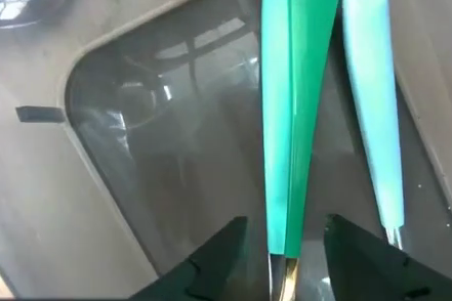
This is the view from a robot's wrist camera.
the pale-handled utensil left-right offset from the gripper axis (centimeters; count right as positive): 3.3
the green-handled spoon left-right offset from the gripper axis (centimeters; use signs: + is right): 0.6
the green-handled spoon forward distance from tips along the approach axis (centimeters): 0.9
the pale-handled utensil depth value (centimeters): 11.9
hand-cam up/down offset from the tool axis to the green-handled spoon (centimeters; use signs: + is up): 3.9
